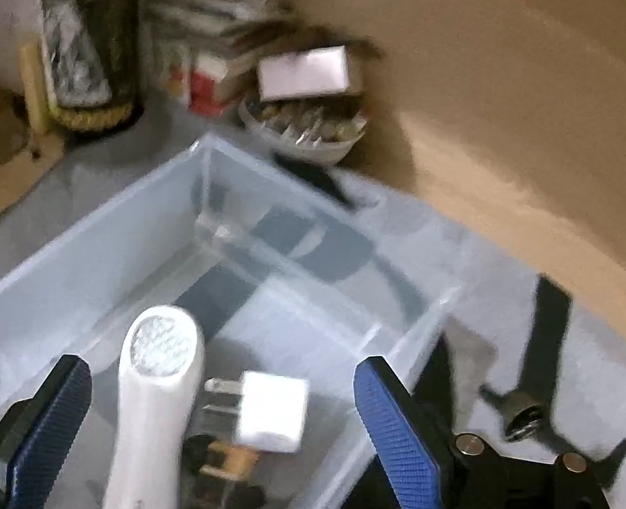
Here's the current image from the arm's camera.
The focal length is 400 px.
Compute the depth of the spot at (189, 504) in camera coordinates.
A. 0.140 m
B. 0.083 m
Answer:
A.
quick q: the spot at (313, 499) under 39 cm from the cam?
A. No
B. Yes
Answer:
B.
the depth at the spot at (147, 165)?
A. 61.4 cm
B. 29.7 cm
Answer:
B.
